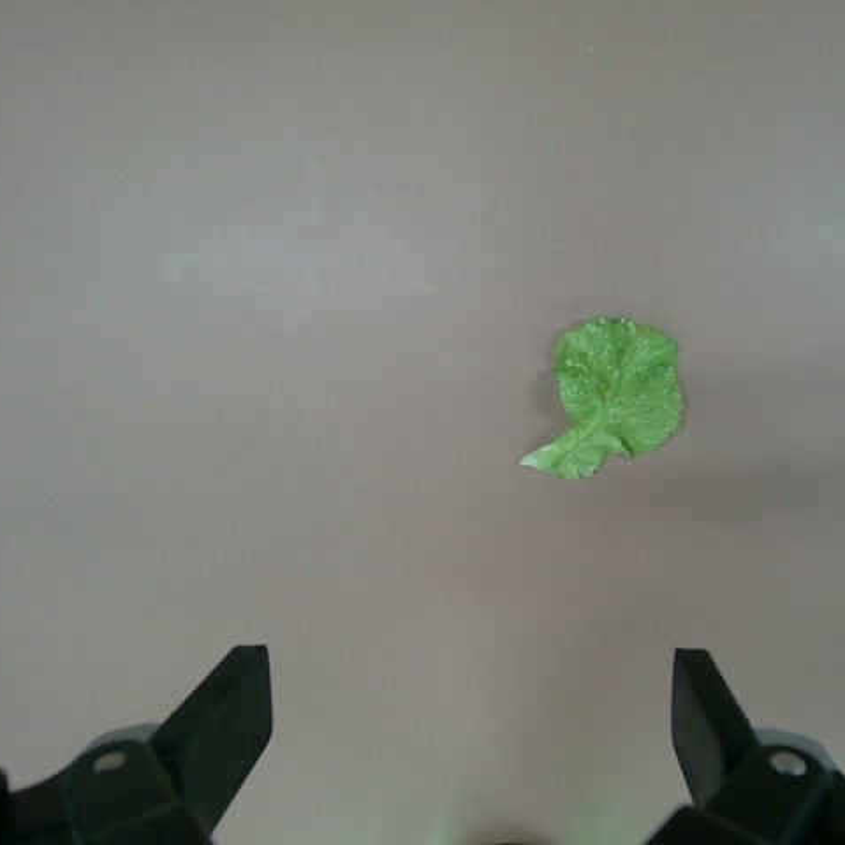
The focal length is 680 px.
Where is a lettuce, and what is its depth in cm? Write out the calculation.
Pixel: (617, 365)
Edge pixels: (589, 475), (639, 325)
Apparent span = √((639 - 589)² + (475 - 325)²) = 158 px
Physical span ≈ 14.2 cm
Depth = focal length · physical span / apparent span = 680 · 14.2 / 158 = 61.1 cm
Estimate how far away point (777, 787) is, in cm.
10.0
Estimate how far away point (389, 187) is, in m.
0.589
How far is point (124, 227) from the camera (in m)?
0.597
